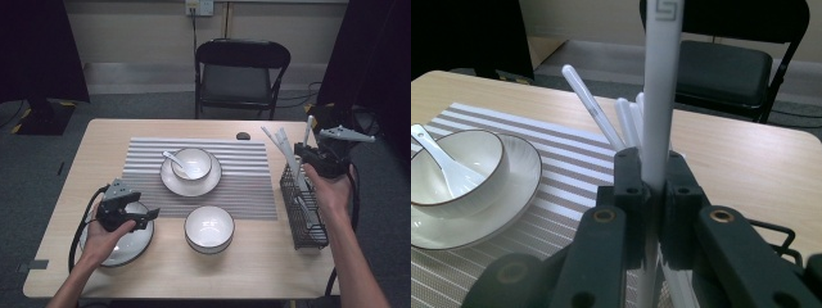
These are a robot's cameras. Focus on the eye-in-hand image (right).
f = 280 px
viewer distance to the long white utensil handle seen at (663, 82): 7.1 cm
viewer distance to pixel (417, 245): 29.8 cm
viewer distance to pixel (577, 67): 196.3 cm
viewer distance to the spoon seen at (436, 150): 34.1 cm
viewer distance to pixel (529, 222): 34.3 cm
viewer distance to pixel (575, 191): 37.1 cm
